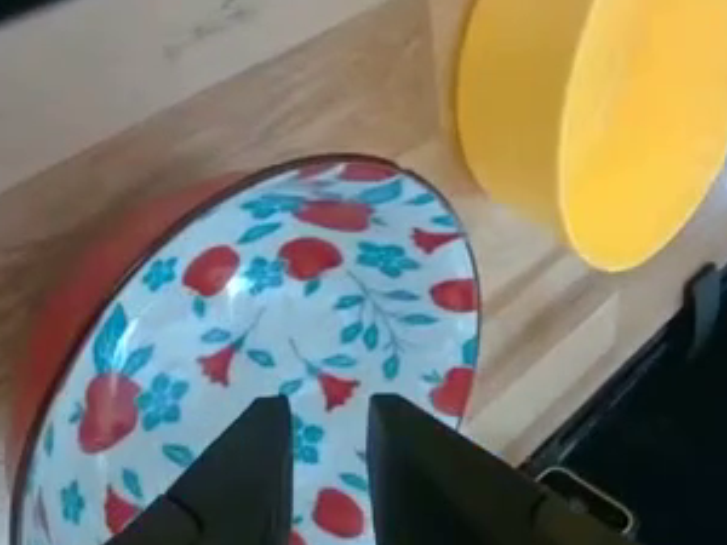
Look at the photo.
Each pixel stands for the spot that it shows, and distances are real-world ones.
distance the spot at pixel (527, 388) and the spot at pixel (582, 228)
A rough figure will do.
Around 12 cm.

What is the depth value of the spot at pixel (330, 398)? A rough figure will do.
Around 21 cm.

How much more distant from the viewpoint is the spot at pixel (657, 214) than the spot at pixel (216, 117)? A rough figure will do.
Around 9 cm.

Length of the straight line joining the spot at pixel (548, 88) and the spot at pixel (277, 30)? A rough figure will do.
Around 7 cm.

What distance separates the spot at pixel (582, 228) from the camera? A rough figure will do.
Around 26 cm.

The spot at pixel (527, 388) closer than the spot at pixel (548, 88)?
Nope.

Guess how far the spot at pixel (277, 30) is from the lens. A rough figure will do.
Around 19 cm.

